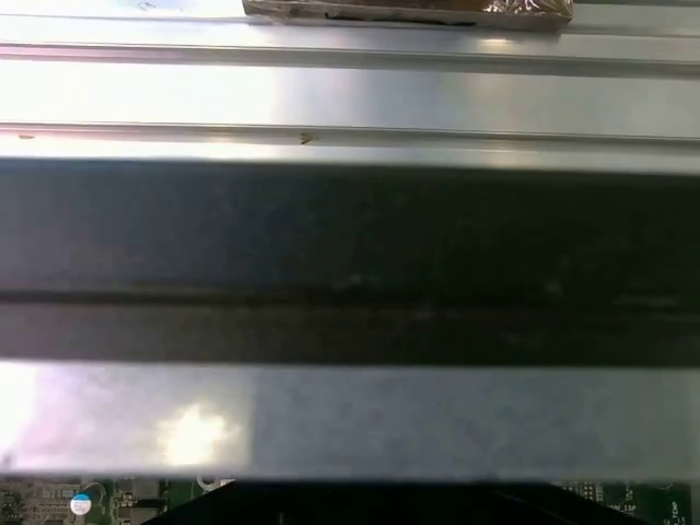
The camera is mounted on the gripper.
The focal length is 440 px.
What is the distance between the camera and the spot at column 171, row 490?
166 mm

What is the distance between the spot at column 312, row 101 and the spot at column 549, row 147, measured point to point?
120 mm

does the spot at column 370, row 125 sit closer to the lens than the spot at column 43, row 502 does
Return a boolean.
False

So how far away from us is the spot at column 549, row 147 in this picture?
215 mm

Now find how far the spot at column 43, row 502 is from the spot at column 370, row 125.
210 mm

